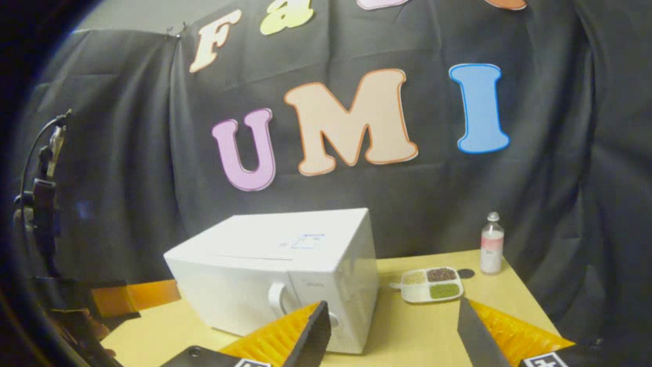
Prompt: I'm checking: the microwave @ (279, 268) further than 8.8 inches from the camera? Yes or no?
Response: Yes.

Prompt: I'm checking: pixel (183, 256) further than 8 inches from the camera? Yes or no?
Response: Yes.

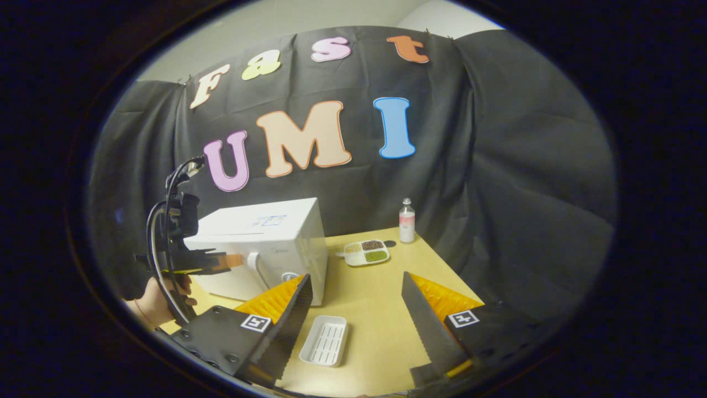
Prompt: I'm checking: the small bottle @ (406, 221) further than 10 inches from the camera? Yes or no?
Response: Yes.

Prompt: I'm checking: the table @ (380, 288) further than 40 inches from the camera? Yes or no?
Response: No.

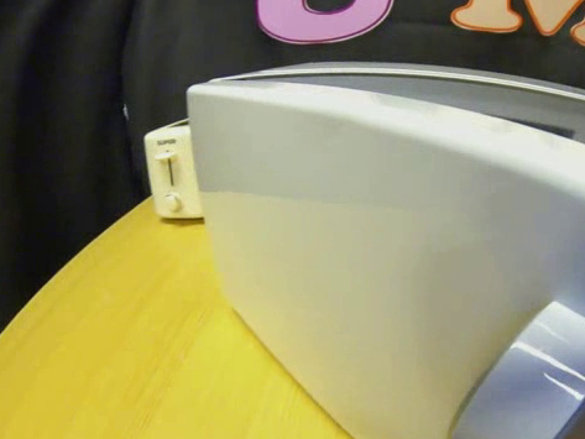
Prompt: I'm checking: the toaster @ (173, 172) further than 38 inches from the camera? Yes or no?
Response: No.

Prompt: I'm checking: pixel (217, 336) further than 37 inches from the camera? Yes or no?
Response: No.

